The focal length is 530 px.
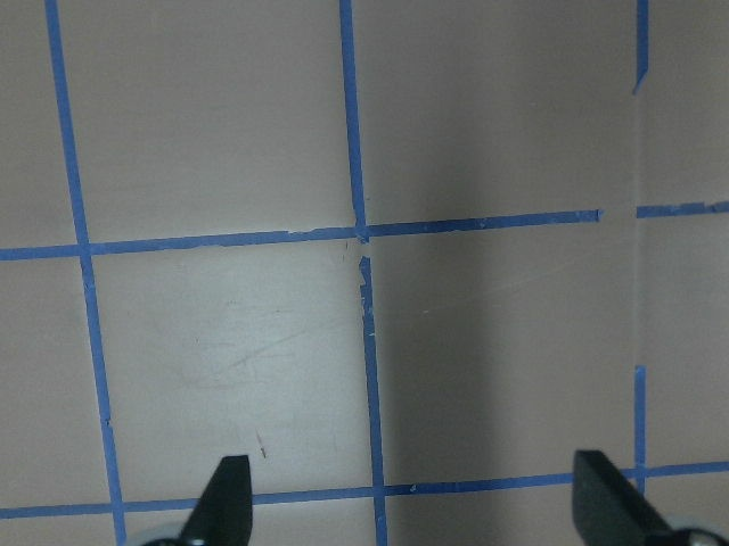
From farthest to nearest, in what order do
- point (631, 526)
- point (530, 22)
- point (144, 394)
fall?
point (144, 394) > point (530, 22) > point (631, 526)

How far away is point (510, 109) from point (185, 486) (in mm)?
441

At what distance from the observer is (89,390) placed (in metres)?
0.469

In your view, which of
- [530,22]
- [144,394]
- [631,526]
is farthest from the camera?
[144,394]

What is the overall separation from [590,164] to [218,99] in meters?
0.317

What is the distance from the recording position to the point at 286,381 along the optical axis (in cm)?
47.0

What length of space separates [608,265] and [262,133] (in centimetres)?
31.8

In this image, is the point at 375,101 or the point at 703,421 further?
the point at 703,421

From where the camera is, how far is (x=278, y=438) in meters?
0.477

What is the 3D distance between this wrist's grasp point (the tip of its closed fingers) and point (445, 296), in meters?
0.307

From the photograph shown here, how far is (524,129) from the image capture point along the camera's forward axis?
1.449 feet

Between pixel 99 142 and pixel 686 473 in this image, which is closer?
pixel 99 142

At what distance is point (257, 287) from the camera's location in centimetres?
45.8

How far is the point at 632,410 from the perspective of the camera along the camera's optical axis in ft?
1.562

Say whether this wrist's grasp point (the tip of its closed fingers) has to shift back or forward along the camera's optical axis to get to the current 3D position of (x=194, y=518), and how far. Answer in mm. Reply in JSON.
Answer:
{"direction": "back", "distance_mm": 47}

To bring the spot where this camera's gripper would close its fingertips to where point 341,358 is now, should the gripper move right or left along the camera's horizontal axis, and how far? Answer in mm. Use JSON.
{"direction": "left", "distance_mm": 37}

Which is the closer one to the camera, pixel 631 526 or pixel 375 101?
pixel 631 526

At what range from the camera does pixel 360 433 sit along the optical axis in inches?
18.79

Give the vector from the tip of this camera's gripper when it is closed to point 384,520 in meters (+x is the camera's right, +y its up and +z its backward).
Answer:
(0.002, -0.173, -0.328)

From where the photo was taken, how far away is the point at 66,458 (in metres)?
0.477

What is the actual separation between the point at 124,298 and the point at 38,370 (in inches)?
4.07

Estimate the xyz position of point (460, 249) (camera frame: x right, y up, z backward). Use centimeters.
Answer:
(7.9, 1.9, -45.5)

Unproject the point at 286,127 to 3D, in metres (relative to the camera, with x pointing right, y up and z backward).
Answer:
(-0.069, 0.121, -0.440)

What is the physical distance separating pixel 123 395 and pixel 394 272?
266mm

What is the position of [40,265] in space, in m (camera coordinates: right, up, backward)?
(-0.284, 0.006, -0.453)

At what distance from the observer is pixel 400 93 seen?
43.7cm

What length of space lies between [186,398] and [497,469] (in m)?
0.289
